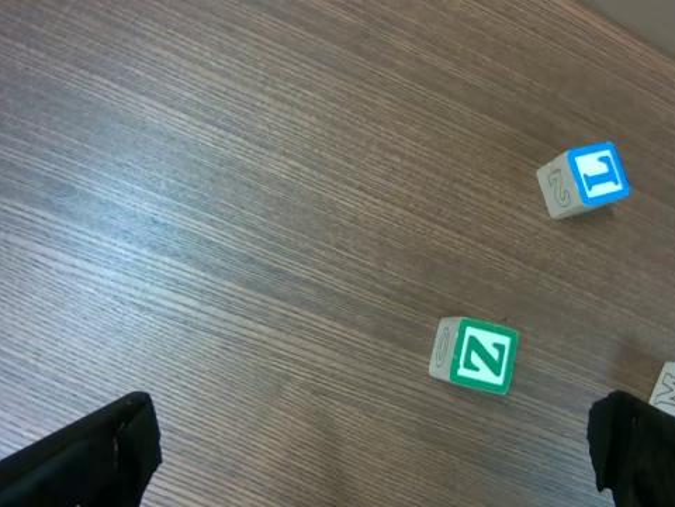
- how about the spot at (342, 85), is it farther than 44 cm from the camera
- no
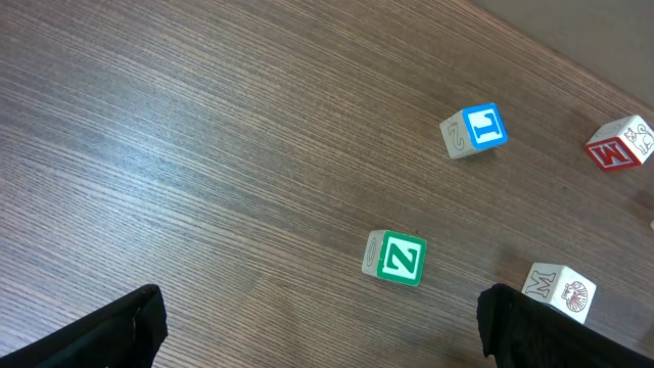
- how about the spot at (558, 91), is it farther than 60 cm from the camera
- no
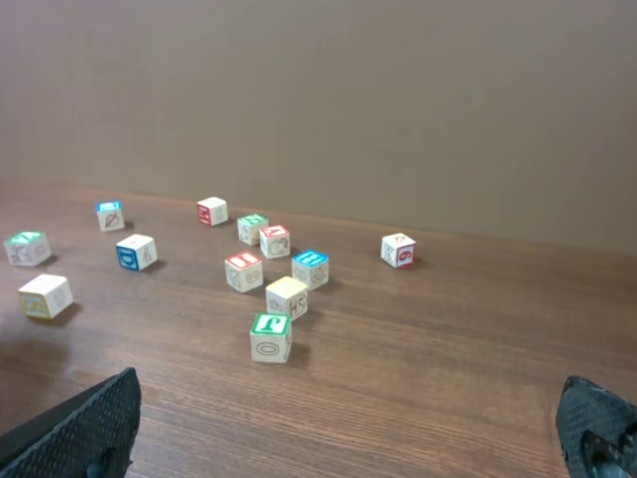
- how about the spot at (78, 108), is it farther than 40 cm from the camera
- yes
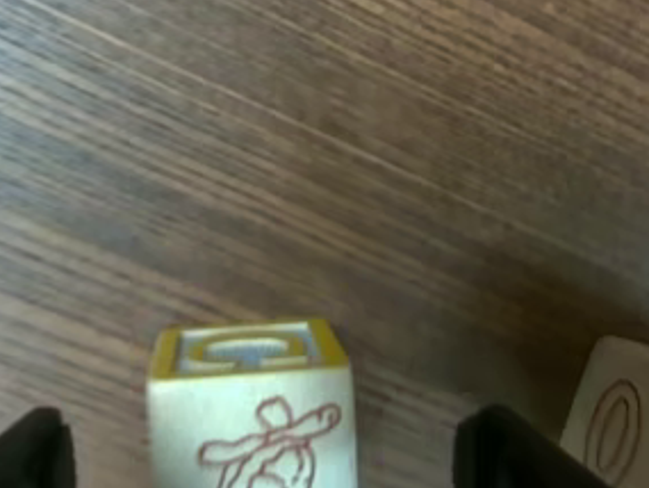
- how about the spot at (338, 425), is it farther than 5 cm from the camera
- yes
